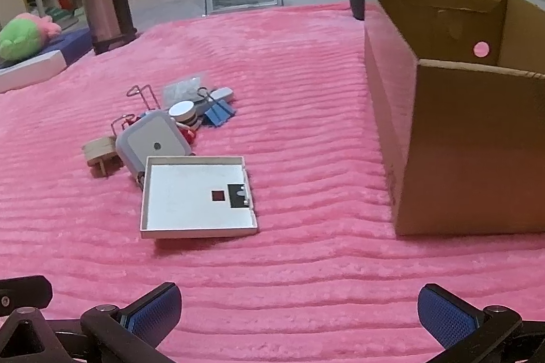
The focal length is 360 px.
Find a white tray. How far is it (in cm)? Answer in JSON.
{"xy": [198, 204], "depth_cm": 28.3}
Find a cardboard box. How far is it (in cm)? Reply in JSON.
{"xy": [520, 136], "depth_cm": 18.6}
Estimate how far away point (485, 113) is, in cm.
18.0
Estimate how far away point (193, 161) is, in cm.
31.2
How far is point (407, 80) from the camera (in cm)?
19.4
